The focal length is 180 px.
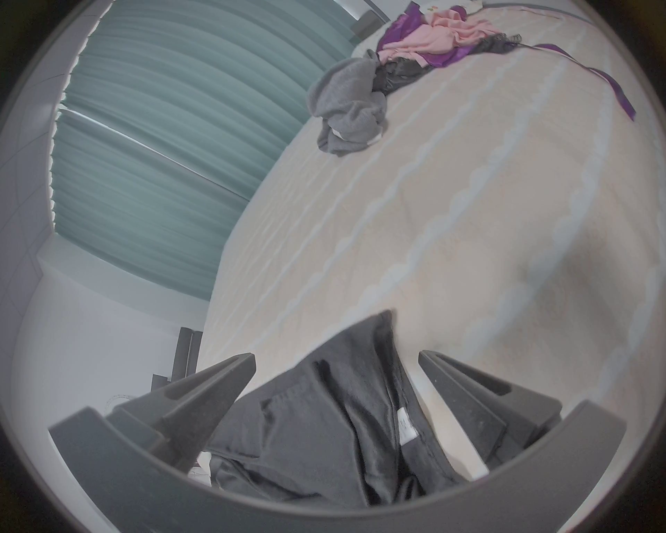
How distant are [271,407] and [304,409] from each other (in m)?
0.066

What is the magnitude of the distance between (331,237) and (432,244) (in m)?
0.133

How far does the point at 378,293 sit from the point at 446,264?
0.060 metres

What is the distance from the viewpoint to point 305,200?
1.145ft

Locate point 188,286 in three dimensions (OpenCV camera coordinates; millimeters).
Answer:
(-1895, 270, 1960)

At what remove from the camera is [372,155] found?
23.5 centimetres

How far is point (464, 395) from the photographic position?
0.049m

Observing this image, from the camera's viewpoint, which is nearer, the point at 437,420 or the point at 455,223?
the point at 437,420

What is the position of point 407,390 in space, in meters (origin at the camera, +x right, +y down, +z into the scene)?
(0.049, 0.083, 0.099)

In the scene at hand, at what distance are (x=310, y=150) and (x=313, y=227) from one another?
0.370 metres

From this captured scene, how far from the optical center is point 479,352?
0.265 ft

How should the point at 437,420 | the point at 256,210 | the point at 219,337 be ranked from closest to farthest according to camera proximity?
1. the point at 437,420
2. the point at 219,337
3. the point at 256,210

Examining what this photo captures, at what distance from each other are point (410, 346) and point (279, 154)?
61.39 inches

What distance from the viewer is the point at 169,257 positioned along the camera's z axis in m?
1.611

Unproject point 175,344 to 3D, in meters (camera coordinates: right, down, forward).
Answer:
(-1.865, 0.929, 1.597)

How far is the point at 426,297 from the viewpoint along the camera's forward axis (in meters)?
0.119

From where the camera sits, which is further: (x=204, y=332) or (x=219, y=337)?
(x=204, y=332)

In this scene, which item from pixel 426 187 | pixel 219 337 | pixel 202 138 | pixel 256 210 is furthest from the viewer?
pixel 202 138

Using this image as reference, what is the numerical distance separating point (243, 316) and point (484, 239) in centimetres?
43.3

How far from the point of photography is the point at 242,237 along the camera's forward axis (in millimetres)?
758

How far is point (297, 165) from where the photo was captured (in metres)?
0.535

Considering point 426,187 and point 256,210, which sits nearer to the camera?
point 426,187

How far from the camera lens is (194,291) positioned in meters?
2.050
